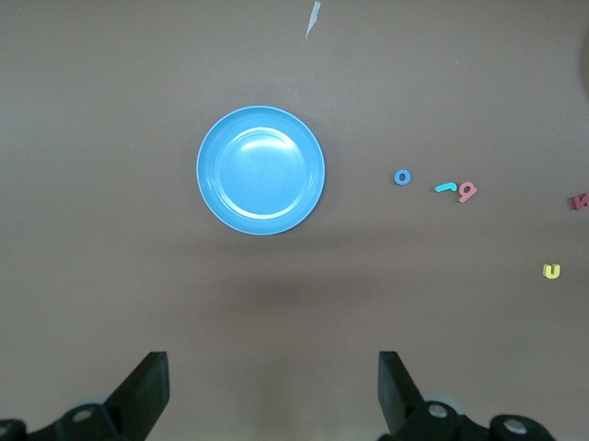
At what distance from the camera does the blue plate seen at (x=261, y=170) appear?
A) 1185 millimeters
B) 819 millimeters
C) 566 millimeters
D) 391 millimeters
C)

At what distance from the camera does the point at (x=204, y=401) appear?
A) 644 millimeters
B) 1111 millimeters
A)

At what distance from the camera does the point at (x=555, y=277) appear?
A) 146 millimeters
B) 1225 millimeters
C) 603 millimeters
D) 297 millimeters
C)

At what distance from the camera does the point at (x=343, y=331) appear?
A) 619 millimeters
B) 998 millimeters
A)

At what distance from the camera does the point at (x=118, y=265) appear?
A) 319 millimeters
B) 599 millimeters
B)

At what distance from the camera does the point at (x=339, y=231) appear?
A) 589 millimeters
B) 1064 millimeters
A)

